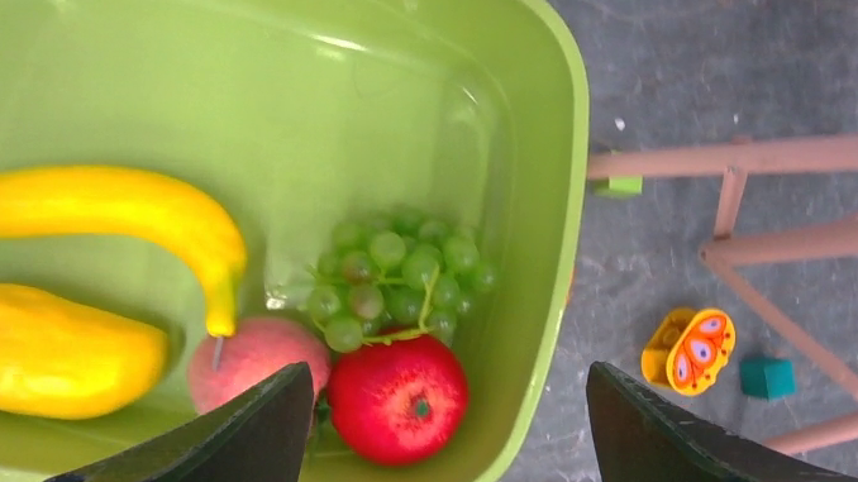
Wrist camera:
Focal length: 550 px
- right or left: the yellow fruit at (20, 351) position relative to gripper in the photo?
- left
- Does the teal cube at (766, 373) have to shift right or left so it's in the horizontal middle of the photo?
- left
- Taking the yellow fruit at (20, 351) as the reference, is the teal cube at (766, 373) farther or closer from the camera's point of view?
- farther
